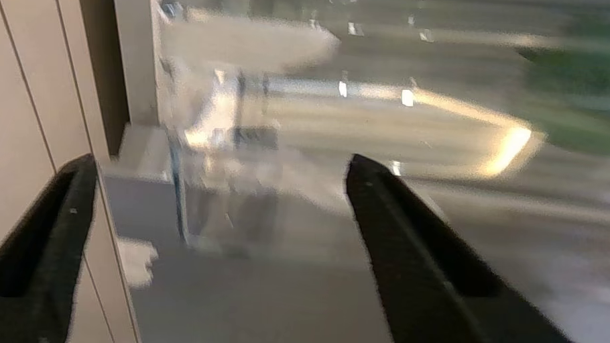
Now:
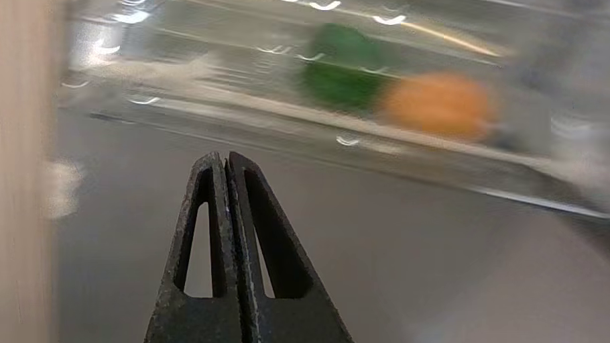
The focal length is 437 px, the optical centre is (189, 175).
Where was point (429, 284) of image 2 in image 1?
out of view
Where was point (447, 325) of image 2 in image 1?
out of view
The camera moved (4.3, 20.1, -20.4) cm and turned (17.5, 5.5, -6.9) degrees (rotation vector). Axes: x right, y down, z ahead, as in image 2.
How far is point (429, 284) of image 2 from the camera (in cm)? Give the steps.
In image 1: out of view, so can't triangulate
Estimated depth ≈ 57.6 cm
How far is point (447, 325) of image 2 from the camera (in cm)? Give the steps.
In image 1: out of view, so can't triangulate
Estimated depth ≈ 60.7 cm
